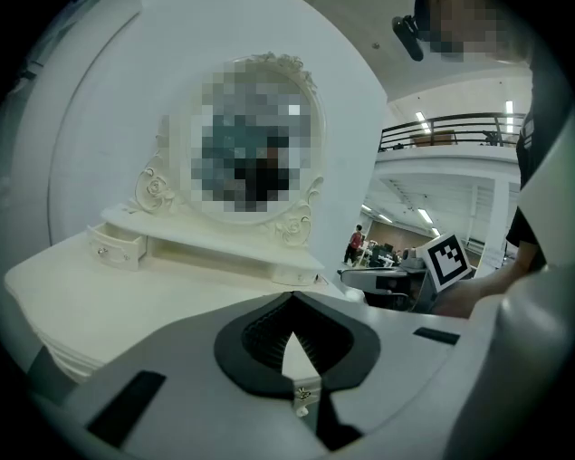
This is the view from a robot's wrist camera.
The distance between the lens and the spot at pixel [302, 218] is 54.7 centimetres.
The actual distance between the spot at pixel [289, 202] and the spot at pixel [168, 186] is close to 42.0 centimetres.
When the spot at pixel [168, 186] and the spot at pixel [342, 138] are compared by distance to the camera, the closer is the spot at pixel [168, 186].
